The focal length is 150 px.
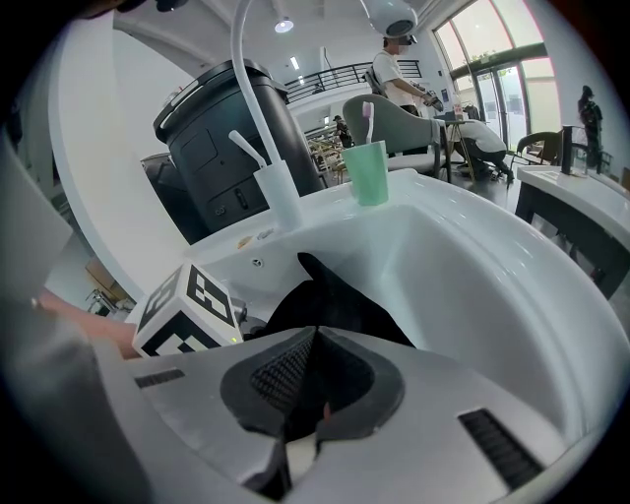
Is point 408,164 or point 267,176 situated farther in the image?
point 408,164

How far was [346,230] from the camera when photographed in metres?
0.234

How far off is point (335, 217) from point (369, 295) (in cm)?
15.5

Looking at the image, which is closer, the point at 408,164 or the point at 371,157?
the point at 371,157

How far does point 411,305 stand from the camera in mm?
202

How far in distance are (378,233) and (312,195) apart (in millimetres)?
158

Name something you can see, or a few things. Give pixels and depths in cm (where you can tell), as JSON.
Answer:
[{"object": "green cup", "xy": [370, 173], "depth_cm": 19.2}, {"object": "toothbrush", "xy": [368, 114]}, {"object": "big dark bin", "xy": [209, 175], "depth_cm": 45.7}]

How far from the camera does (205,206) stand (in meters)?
0.527

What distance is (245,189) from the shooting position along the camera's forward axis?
50.0 centimetres

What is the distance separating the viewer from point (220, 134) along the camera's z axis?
15.02 inches

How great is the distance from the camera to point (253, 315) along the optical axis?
1.012 ft

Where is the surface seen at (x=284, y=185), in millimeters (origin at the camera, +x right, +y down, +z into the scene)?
(-52, -105, 218)

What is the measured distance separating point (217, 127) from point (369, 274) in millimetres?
662

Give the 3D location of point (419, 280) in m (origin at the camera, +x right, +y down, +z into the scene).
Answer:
(0.147, 0.041, 0.189)

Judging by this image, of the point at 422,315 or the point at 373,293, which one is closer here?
the point at 422,315

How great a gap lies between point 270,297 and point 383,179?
1.030 ft

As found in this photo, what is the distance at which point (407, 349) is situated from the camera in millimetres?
66

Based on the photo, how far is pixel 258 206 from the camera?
0.538 metres
